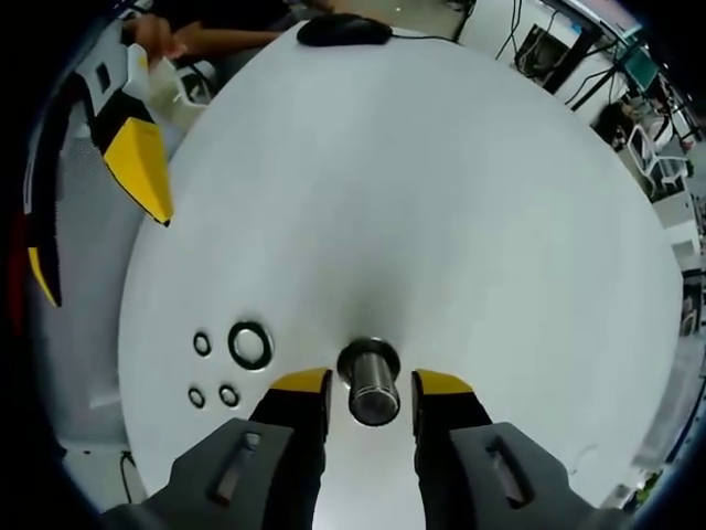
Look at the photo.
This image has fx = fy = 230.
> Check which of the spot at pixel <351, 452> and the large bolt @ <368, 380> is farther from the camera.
the spot at pixel <351, 452>
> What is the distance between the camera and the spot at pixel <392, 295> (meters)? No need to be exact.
roughly 0.14 meters
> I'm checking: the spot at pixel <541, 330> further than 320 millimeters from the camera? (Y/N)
N
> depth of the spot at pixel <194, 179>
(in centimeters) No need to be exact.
roughly 15 centimeters
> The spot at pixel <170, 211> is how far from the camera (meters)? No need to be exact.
roughly 0.07 meters
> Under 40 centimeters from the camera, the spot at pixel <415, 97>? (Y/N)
Y
